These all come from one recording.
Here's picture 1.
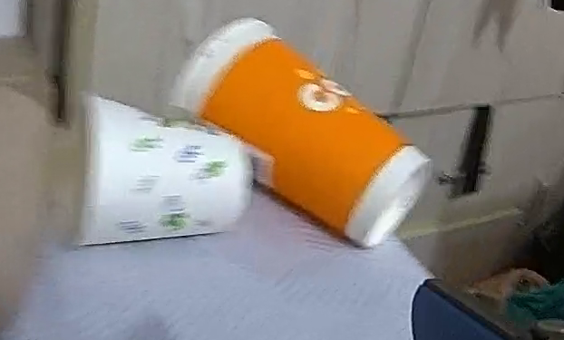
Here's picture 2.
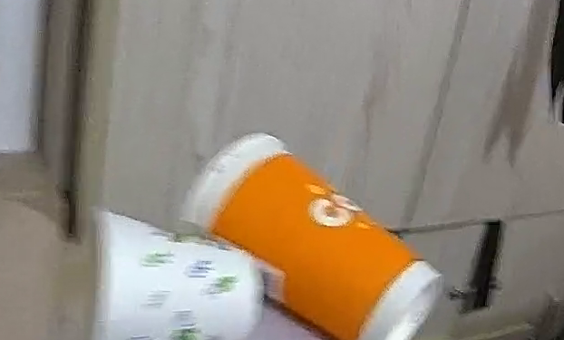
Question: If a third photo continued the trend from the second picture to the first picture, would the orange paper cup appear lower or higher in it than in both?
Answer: Higher

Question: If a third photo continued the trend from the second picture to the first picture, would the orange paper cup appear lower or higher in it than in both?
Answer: Higher

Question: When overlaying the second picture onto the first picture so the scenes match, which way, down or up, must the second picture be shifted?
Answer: Up

